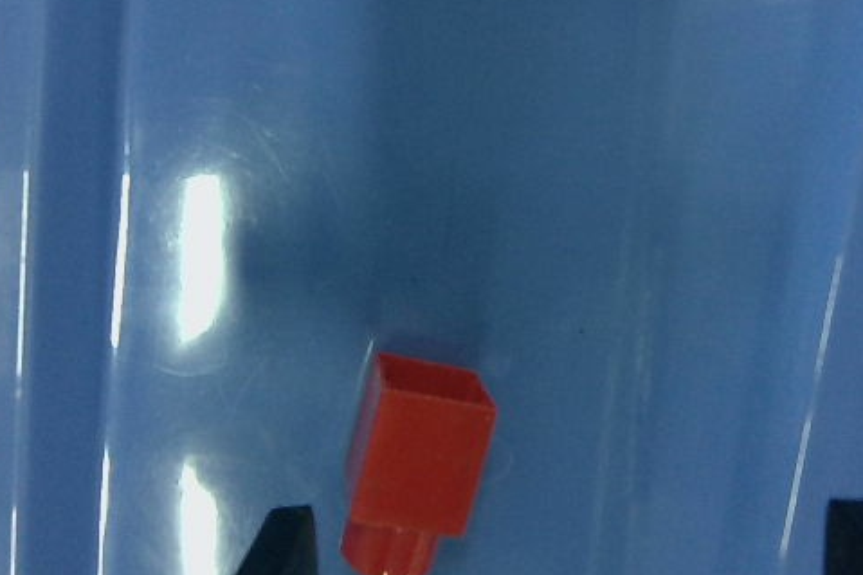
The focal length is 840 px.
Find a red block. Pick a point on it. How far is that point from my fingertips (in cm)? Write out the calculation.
Where the fingertips would meet: at (565, 521), depth ≈ 16.0 cm
Red block: at (426, 426), depth ≈ 21.2 cm
Forward = object depth - fingertip depth = 21.2 - 16.0 = 5.2 cm
Right of the fingertips ≈ -3.1 cm
Down from the fingertips ≈ -0.6 cm
Distance = √(forward² + right² + down²) = √(5.2² + (-3.1)² + (-0.6)²) = 6.1 cm
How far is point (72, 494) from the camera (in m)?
0.21
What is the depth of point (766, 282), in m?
0.26
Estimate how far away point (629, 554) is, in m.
0.27
